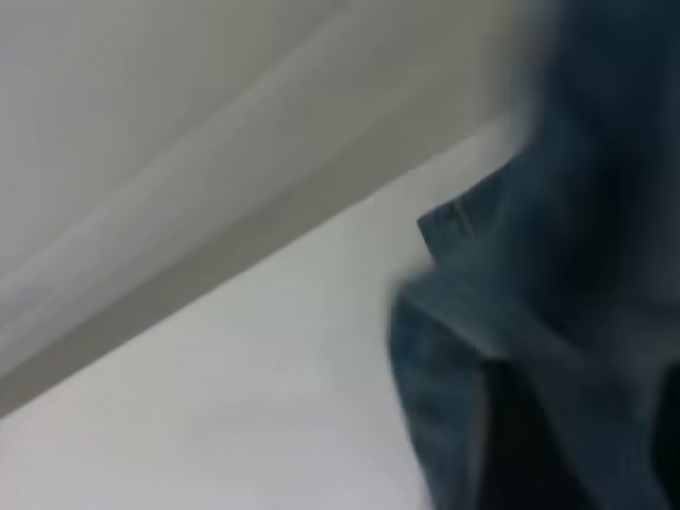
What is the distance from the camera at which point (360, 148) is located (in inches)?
10.94

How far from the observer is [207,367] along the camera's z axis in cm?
30.1

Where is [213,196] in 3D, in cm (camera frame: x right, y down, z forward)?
(-6.4, -3.2, 31.1)

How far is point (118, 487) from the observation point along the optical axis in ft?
1.044

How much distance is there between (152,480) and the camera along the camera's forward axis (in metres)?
0.310

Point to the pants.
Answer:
[530, 350]

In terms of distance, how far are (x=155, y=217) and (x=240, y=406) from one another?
0.341ft

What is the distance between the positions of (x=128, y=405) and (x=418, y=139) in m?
0.189

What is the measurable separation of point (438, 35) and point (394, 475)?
7.02 inches

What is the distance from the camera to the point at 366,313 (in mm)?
269

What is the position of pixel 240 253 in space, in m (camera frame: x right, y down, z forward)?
(-0.049, -0.004, 0.301)

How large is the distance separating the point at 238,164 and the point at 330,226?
2.35 inches

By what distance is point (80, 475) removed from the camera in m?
0.329

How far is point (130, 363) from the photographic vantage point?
0.320 m

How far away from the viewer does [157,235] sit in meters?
0.324

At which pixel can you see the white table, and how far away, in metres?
(213,404), 0.299 metres
